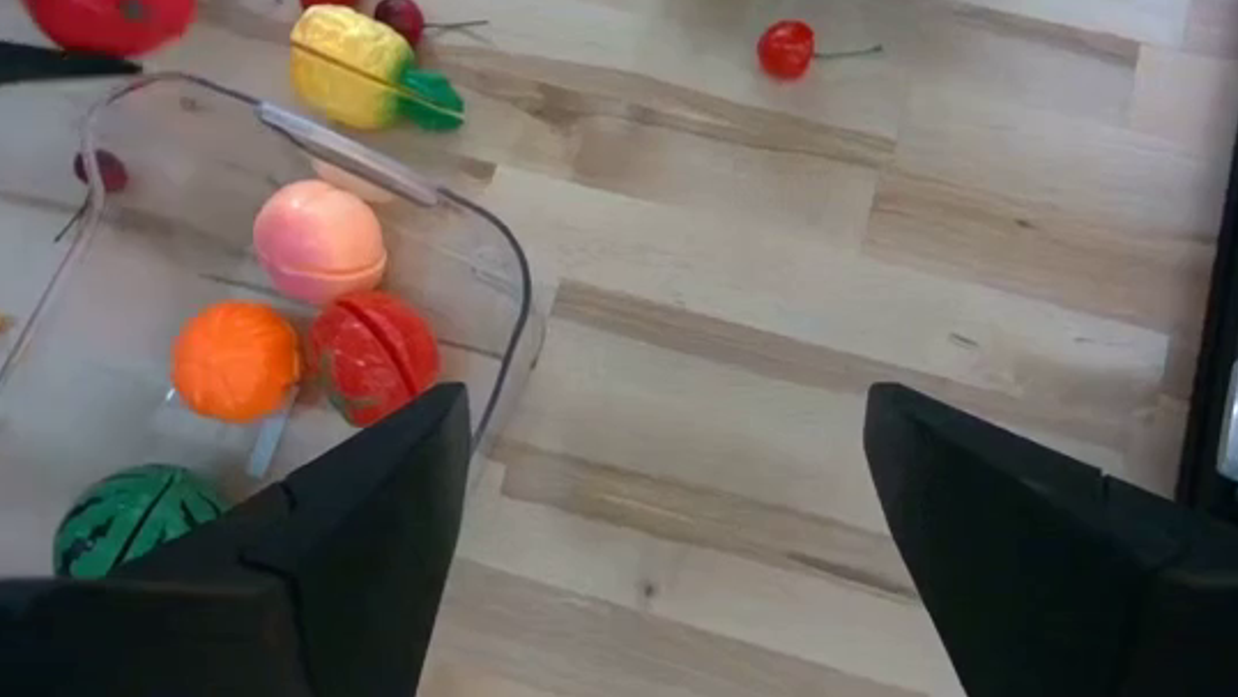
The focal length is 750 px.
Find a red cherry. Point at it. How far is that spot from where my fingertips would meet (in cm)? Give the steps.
Where the fingertips would meet: at (689, 414), depth: about 10.9 cm
Red cherry: at (788, 40), depth: about 33.4 cm
Forward = object depth - fingertip depth = 33.4 - 10.9 = 22.5 cm
Right of the fingertips: about 6.6 cm
Down from the fingertips: about -12.9 cm
Distance = sqrt(forward^2 + right^2 + down^2) = sqrt(22.5^2 + 6.6^2 + (-12.9)^2) = 26.8 cm
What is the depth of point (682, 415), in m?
0.333
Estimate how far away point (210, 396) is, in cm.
30.6
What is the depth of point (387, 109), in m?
0.332
